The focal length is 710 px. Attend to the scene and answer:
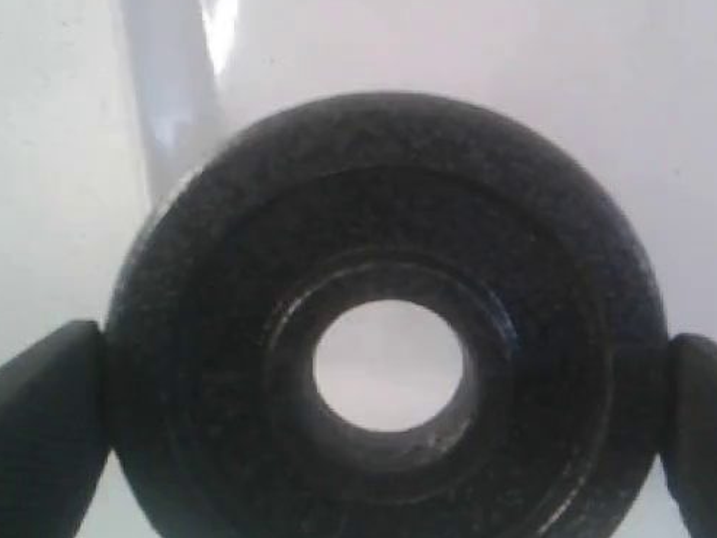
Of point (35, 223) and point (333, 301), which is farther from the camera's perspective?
point (35, 223)

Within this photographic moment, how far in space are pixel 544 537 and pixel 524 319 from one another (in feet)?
0.10

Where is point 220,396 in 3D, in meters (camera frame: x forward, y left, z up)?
(0.108, 0.020, -0.019)

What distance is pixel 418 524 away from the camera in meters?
0.11

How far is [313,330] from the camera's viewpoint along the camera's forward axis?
0.11 m

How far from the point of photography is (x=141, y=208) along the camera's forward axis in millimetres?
207

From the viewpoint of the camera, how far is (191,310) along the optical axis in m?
0.11

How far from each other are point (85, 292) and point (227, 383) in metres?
0.12

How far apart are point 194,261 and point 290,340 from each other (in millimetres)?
18

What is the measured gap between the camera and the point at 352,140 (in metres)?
0.10

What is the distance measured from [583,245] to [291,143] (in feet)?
0.15

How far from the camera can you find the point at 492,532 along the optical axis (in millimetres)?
107

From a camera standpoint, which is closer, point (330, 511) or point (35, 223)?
point (330, 511)

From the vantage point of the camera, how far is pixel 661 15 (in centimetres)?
17.2

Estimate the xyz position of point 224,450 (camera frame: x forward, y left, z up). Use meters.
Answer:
(0.108, 0.020, -0.027)

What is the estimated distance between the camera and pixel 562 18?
17.6 cm

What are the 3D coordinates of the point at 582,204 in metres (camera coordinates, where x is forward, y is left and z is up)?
(0.103, -0.033, 0.009)

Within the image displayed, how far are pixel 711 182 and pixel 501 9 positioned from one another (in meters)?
0.07

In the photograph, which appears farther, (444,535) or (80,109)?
(80,109)

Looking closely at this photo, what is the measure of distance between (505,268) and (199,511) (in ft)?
0.19

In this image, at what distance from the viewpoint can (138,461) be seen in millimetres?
108
